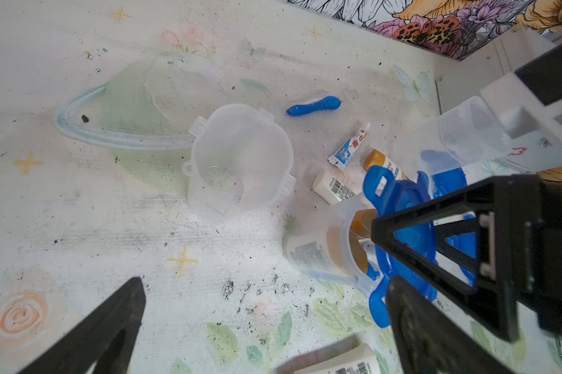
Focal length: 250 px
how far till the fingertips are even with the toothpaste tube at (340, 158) Approximately 272 millimetres.
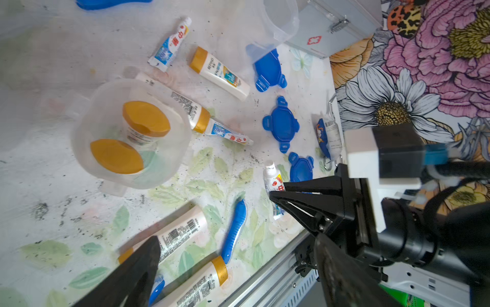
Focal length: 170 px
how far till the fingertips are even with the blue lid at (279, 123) Approximately 329 millimetres.
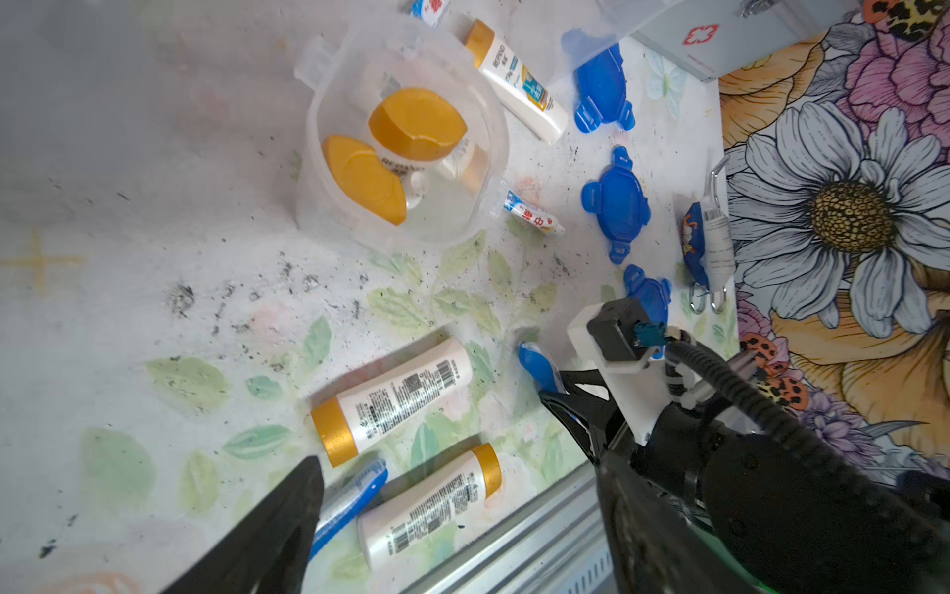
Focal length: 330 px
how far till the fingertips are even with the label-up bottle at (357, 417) Approximately 98 millimetres.
